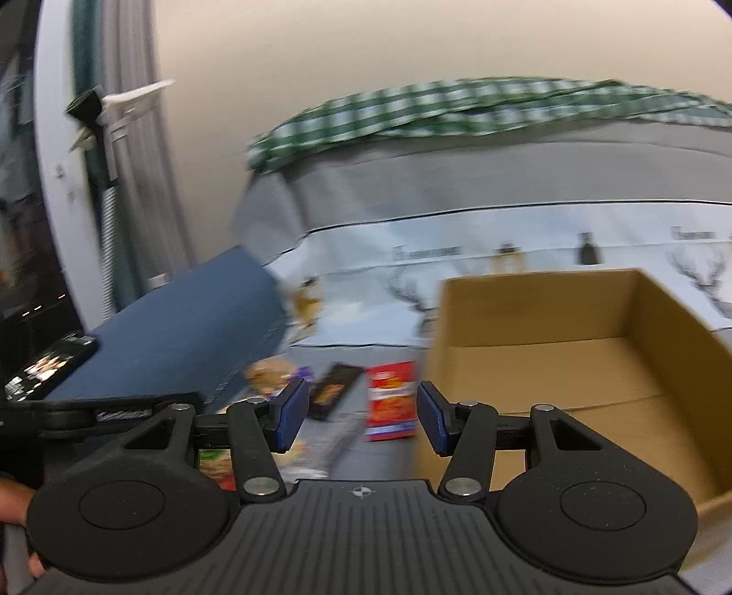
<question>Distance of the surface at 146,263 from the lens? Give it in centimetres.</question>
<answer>Estimated at 75.5 cm.</answer>
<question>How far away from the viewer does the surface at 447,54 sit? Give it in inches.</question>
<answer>Approximately 25.6 in.</answer>
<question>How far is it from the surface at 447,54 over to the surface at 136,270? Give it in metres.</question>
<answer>About 0.973 m.</answer>
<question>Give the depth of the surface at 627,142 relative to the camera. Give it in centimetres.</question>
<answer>Maybe 49.0 cm.</answer>
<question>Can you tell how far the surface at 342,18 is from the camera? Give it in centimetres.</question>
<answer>Somewhere near 65.4 cm.</answer>
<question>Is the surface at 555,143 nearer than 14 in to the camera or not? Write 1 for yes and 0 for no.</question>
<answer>0</answer>
